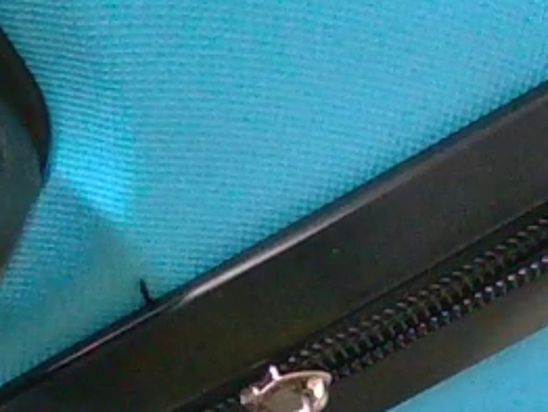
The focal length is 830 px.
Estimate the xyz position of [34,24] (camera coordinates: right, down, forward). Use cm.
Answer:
(-2.3, -1.7, 8.1)

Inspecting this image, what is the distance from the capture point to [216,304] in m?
0.097

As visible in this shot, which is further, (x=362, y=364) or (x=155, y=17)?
(x=362, y=364)

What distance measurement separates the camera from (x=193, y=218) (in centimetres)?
9.4

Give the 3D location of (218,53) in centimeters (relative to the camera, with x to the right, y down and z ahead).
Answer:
(-0.6, -1.5, 8.4)

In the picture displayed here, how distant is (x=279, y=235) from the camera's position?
96 mm

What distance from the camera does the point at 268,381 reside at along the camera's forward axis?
0.102m

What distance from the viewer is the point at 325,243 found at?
0.096 m

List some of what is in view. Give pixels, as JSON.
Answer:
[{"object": "black zipper band", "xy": [538, 208]}]

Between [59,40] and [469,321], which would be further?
[469,321]

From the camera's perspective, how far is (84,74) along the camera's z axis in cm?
8.3

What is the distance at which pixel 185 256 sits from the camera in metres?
0.096

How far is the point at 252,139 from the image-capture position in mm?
90

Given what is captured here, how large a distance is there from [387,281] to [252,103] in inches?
1.11

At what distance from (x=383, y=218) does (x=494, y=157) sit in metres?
0.015

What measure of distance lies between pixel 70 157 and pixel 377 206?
3.5cm
